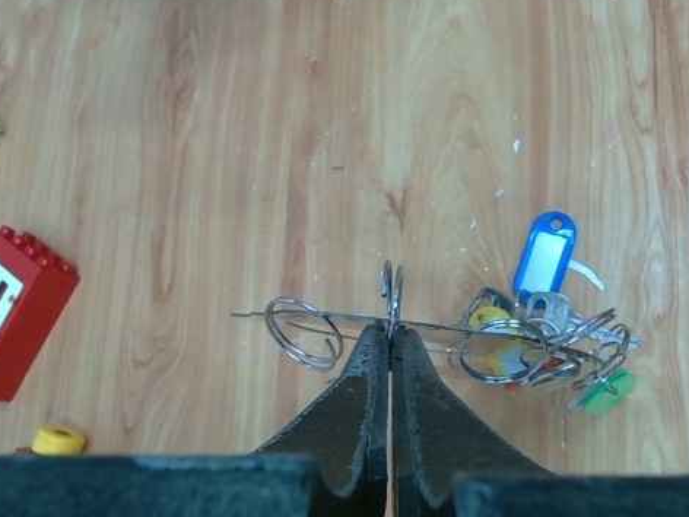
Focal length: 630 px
> The block toy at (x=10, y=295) is where the blue tag has to end up. Which way does it move, left or right?
left
> The blue tag wider than 0.04m?
no
